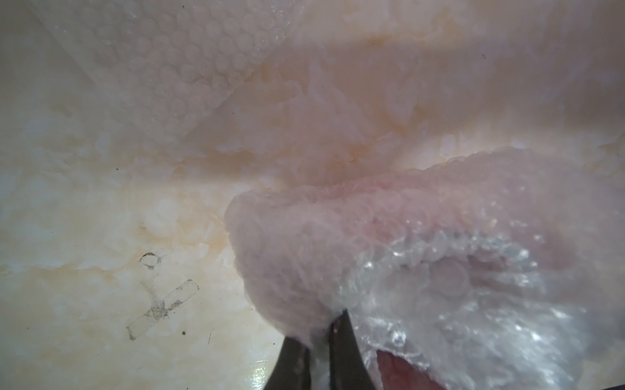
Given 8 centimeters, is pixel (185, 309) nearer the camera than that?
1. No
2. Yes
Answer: 1.
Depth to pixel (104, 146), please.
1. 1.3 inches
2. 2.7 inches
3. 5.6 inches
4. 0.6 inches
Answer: 3.
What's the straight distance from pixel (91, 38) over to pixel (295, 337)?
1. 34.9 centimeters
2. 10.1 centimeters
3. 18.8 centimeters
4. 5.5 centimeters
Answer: 3.
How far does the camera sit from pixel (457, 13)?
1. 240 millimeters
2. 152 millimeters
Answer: 2.
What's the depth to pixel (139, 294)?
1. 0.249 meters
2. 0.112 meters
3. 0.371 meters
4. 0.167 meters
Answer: 4.
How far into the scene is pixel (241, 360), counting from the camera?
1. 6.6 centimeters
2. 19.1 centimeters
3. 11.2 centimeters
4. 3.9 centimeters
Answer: 2.
